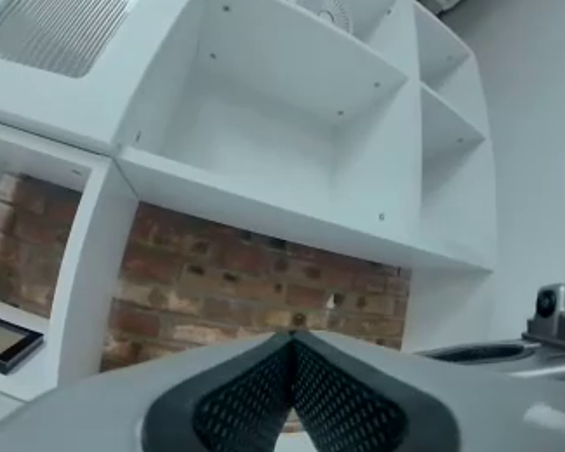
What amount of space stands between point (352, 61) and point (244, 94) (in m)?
0.249

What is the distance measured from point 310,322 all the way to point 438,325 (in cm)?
31.9

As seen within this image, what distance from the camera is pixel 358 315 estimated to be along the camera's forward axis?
0.689m

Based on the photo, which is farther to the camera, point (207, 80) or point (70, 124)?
point (207, 80)

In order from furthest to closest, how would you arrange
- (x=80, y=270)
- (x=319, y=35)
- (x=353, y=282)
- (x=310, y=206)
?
(x=353, y=282) → (x=319, y=35) → (x=310, y=206) → (x=80, y=270)

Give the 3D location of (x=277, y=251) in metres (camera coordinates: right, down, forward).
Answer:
(-0.013, 0.060, 0.617)

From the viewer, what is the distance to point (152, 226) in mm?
516

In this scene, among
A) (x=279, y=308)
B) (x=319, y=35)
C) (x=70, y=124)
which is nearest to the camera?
(x=70, y=124)

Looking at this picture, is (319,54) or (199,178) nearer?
(199,178)

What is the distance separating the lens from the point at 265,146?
0.556 metres

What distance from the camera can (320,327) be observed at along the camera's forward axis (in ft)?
2.101

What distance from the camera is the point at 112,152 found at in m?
0.228

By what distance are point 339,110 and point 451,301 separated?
0.533 metres

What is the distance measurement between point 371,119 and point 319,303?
0.456 meters

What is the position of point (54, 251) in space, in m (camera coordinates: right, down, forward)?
(-0.454, 0.058, 0.436)

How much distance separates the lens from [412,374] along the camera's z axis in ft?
0.213

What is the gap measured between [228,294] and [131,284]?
20.3 cm

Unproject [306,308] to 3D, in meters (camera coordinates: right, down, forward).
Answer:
(0.058, 0.204, 0.633)

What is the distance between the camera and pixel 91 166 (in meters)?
0.225

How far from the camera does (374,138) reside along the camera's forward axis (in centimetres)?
49.8

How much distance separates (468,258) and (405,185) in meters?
0.202

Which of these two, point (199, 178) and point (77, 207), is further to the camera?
point (77, 207)

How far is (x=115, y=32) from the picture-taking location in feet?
0.737
